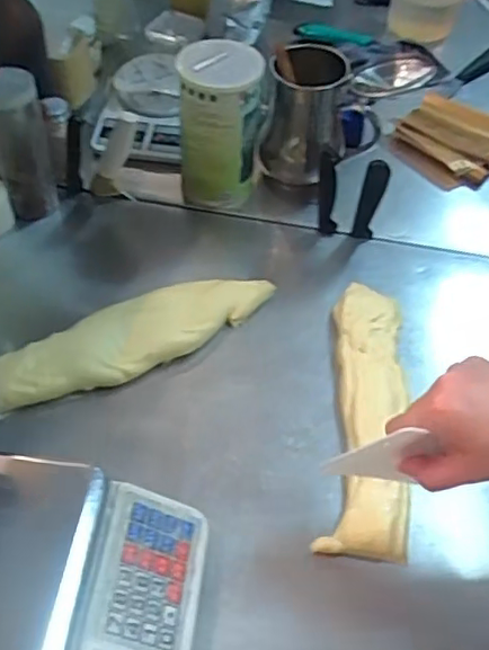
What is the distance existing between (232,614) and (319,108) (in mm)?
566

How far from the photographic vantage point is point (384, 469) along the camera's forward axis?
0.489 metres

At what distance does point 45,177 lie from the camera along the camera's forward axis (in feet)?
2.641

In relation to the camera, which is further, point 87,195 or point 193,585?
point 87,195

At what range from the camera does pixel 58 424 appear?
2.241ft

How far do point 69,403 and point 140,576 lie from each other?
227mm

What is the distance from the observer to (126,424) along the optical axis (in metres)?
0.694

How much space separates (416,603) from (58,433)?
1.263ft

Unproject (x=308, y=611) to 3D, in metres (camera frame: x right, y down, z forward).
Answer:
(0.057, 0.258, 0.588)

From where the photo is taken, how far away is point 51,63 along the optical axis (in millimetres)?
791

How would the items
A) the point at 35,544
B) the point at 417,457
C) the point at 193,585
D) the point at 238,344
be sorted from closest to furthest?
the point at 417,457, the point at 35,544, the point at 193,585, the point at 238,344

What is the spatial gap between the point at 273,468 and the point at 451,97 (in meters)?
0.594

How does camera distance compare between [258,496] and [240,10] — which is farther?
[240,10]

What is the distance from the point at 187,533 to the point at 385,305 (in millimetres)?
347

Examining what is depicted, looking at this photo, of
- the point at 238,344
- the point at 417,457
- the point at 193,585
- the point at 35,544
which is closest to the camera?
the point at 417,457

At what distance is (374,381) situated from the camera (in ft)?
2.296

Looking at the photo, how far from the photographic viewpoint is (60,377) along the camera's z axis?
677 mm

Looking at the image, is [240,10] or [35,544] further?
[240,10]

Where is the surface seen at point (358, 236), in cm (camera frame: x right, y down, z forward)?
(14.7, -11.5, 84.4)

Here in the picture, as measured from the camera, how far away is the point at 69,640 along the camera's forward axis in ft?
1.578

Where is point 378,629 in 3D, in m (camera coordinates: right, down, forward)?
(0.117, 0.267, 0.576)

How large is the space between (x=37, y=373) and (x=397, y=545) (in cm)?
39.4

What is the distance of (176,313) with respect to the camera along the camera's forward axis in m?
0.740
